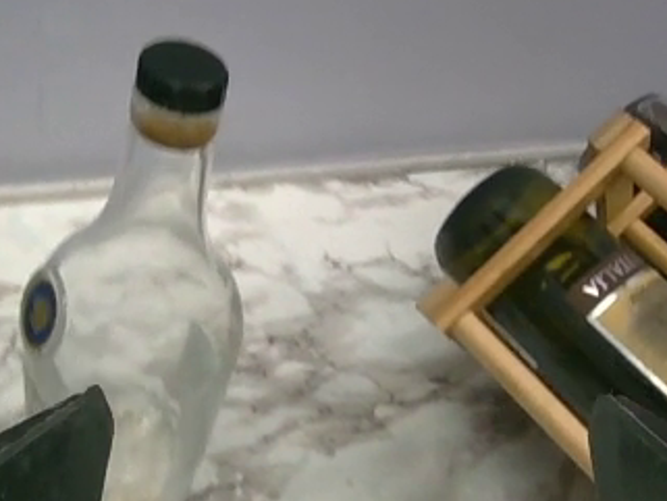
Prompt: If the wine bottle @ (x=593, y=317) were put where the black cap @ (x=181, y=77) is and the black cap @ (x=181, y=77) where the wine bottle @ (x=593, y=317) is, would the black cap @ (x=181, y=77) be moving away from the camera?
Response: yes

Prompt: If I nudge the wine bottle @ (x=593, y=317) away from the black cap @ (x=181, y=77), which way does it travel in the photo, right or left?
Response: right

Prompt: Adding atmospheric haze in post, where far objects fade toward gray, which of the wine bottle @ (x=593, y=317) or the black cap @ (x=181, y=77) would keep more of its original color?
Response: the black cap

